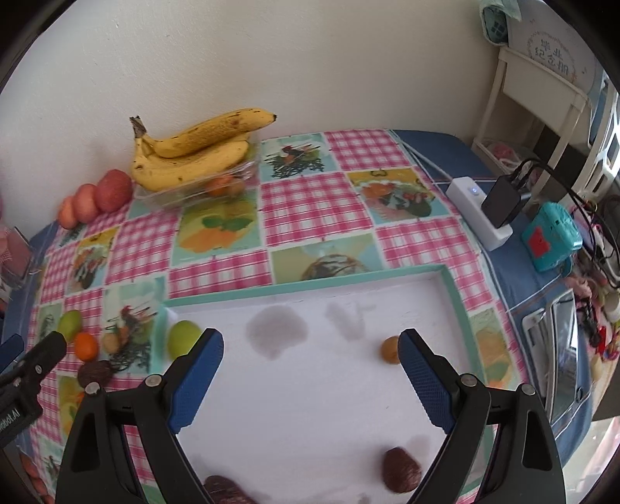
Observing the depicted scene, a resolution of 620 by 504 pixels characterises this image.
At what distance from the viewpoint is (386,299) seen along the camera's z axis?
0.223 meters

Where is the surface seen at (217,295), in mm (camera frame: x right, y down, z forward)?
(-84, 27, 207)

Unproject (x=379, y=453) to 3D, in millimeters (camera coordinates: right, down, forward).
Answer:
(60, 159, 149)

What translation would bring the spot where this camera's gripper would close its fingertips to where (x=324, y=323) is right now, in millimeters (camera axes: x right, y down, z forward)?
(13, 16, 85)

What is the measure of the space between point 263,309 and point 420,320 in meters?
0.153

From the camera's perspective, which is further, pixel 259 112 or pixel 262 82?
pixel 262 82

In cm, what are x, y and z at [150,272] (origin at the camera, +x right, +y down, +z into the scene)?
(-19.4, 0.8, 24.5)

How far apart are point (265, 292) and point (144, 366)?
0.161 metres

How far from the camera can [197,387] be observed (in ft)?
0.250

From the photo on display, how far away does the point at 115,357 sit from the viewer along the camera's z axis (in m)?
0.195

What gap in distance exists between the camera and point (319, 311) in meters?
0.220

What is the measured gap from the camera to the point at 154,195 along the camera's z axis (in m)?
0.239

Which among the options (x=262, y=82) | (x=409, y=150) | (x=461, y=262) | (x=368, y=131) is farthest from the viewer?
(x=368, y=131)

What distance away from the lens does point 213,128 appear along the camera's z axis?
0.252m

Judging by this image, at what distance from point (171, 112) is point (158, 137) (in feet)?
0.181

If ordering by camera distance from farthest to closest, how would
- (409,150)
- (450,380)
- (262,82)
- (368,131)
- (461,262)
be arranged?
(368,131) → (409,150) → (262,82) → (461,262) → (450,380)

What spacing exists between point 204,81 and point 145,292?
33.0 cm

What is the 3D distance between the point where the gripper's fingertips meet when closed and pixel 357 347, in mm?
90

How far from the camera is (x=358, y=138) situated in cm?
37.0

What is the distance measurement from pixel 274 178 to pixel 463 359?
0.328 meters

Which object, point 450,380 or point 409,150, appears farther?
point 409,150

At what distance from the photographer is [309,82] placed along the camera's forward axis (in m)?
0.310

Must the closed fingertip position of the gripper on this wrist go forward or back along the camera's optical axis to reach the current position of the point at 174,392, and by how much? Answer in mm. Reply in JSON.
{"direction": "back", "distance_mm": 68}

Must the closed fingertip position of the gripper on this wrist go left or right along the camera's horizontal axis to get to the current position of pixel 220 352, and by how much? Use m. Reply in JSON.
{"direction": "left", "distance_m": 0.044}

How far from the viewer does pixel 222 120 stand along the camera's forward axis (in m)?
0.250

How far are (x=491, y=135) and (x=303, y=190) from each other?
0.498 metres

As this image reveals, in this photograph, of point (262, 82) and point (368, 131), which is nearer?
point (262, 82)
